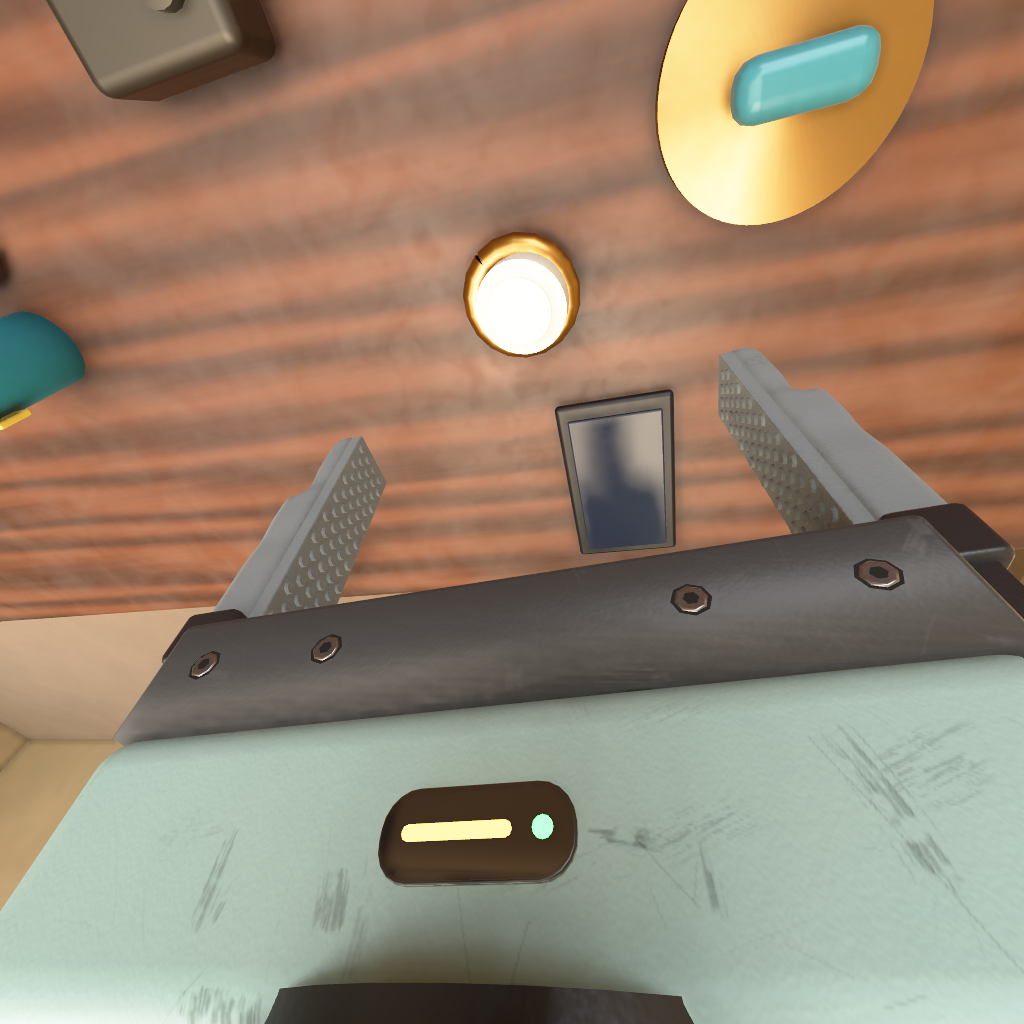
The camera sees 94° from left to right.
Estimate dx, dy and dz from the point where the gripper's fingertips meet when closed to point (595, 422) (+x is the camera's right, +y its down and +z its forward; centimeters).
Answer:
(5.8, -4.2, 21.7)

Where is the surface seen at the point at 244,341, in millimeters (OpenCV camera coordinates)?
(-209, -133, 369)

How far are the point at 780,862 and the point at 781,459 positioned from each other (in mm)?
82

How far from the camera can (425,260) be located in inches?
12.52

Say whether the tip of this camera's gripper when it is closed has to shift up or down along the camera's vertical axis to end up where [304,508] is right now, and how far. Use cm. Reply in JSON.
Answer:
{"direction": "down", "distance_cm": 2.7}

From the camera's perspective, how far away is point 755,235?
0.289 m

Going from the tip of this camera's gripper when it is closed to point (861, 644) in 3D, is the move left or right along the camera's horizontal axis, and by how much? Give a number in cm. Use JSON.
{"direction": "right", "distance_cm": 2.9}

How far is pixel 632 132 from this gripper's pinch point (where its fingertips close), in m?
0.226

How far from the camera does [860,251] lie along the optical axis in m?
0.288

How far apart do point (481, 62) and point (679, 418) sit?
0.826ft

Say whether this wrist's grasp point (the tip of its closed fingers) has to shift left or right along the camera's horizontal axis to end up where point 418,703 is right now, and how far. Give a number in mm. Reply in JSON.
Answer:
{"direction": "left", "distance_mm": 18}

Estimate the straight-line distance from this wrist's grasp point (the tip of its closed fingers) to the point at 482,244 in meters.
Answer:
0.217

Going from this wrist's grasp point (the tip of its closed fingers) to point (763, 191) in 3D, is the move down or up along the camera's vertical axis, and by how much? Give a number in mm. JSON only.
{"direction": "up", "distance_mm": 152}

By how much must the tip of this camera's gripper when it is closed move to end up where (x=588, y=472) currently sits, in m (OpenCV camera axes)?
(0.057, -0.006, 0.247)

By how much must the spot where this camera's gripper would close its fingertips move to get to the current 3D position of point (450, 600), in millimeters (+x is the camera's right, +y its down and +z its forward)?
(-16, 40, -81)

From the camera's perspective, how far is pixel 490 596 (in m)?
0.067

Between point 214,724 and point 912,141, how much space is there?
0.392m

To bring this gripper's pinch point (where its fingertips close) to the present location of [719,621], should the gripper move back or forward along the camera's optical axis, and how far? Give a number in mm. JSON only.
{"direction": "back", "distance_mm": 95}

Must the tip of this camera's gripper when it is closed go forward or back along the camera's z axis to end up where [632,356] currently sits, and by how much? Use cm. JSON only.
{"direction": "forward", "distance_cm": 19.3}

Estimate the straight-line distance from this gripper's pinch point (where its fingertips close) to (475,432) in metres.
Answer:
0.254
